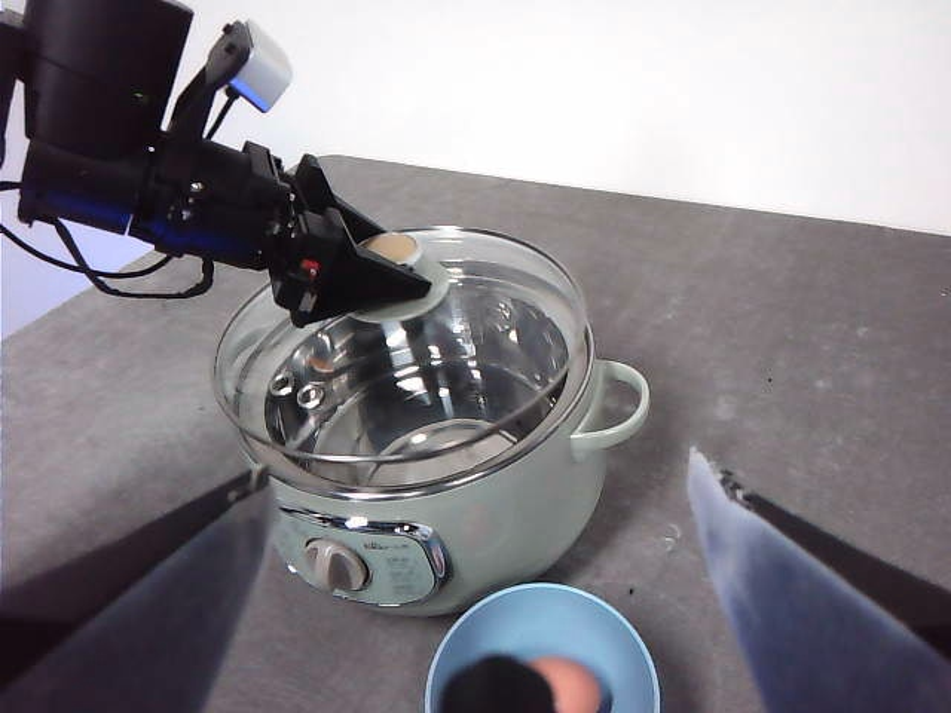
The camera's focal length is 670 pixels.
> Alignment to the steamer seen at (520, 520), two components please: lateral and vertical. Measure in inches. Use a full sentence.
The gripper is lined up with the steamer seen at (520, 520) once it moves 0.8 inches right and 6.2 inches down.
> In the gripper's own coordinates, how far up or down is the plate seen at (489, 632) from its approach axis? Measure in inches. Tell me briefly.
Move the gripper 8.6 inches down.
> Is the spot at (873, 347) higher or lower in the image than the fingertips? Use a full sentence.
The spot at (873, 347) is higher in the image.
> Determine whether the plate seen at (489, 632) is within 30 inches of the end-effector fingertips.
yes
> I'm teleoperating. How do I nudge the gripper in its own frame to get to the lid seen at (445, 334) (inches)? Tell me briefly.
Go 1.3 inches left, 4.0 inches down and 14.8 inches forward.
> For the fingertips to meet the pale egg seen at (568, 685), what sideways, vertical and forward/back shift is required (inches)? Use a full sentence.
Your fingertips get to the pale egg seen at (568, 685) if you move the hand 1.8 inches right, 9.5 inches down and 6.8 inches forward.
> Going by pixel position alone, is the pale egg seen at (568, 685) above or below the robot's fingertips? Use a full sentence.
In the photo, the pale egg seen at (568, 685) is below the robot's fingertips.
